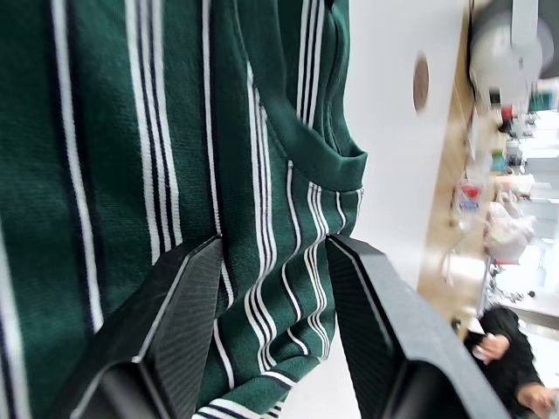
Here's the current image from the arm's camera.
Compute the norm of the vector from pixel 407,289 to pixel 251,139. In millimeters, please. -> Approximately 72 millimeters.
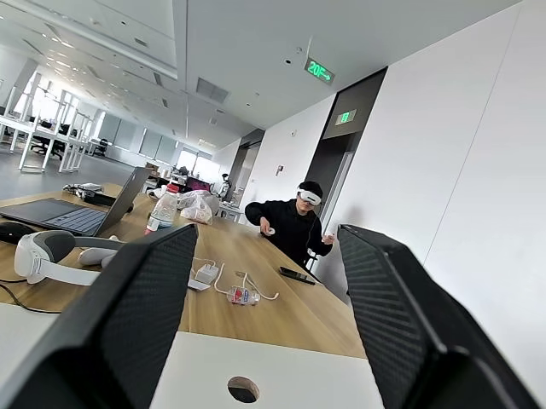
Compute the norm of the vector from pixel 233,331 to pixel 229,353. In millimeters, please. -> Approximately 76 millimeters.
